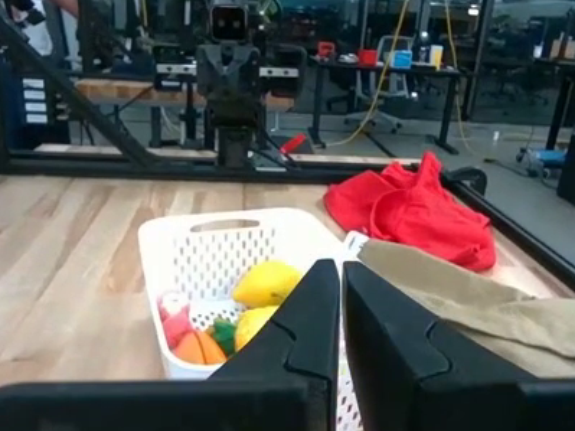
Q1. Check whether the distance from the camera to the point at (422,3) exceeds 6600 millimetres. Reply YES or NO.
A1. NO.

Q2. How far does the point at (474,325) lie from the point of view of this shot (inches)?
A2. It's 14.2 inches away.

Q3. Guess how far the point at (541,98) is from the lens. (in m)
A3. The point at (541,98) sits about 4.556 metres away.

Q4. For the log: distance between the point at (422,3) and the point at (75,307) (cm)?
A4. The distance is about 444.0 centimetres.

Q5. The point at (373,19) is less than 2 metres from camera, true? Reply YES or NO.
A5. NO.

